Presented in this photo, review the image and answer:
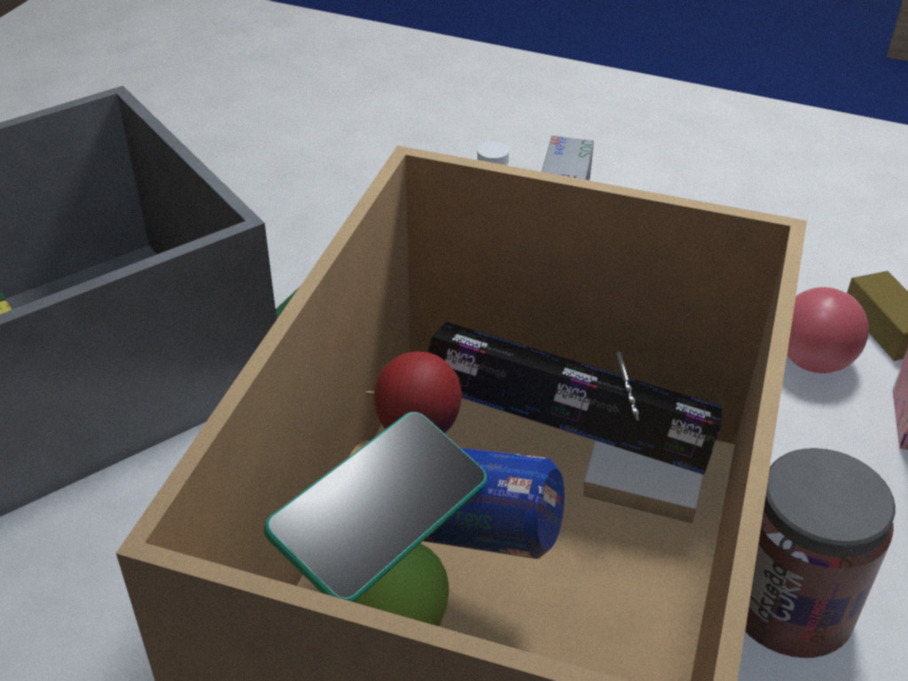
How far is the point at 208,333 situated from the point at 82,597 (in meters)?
0.22

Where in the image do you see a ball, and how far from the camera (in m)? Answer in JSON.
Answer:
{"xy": [826, 330], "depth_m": 0.924}

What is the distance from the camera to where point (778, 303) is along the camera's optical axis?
69.8cm

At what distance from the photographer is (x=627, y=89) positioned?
1350 mm

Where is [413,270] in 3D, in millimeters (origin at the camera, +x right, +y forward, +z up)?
(-32, 894, 57)

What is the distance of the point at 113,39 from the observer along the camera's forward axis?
1.44 meters

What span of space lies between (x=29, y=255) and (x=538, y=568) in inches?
21.92

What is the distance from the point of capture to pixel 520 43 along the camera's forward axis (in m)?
3.41

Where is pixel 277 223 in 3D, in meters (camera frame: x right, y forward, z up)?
(-0.179, 1.134, 0.119)

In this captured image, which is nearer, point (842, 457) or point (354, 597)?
point (354, 597)

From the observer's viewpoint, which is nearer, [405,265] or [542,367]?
[542,367]

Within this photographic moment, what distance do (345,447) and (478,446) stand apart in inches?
4.72

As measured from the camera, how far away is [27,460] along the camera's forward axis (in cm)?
83.1

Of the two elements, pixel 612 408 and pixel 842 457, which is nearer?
pixel 842 457

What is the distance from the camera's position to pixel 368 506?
66.0cm

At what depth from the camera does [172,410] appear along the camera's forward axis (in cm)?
89.3

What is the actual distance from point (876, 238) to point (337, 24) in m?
0.75

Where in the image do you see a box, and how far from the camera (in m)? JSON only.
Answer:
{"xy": [580, 398], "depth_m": 0.810}

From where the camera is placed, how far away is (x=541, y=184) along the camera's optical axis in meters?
0.80
